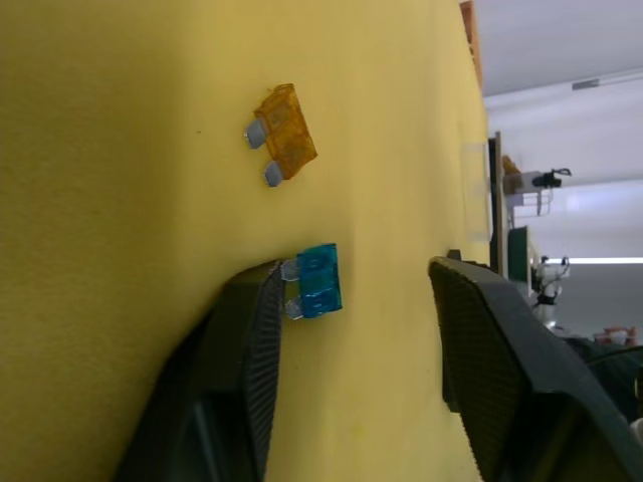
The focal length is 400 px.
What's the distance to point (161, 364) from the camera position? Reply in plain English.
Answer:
Judging by eye, point (161, 364) is 0.065 m from the camera.
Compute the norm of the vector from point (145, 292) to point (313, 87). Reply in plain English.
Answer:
The Euclidean distance from point (145, 292) to point (313, 87) measures 0.077 m.
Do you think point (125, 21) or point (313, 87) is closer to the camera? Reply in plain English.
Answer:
Of point (313, 87) and point (125, 21), the one nearer the lens is point (125, 21).
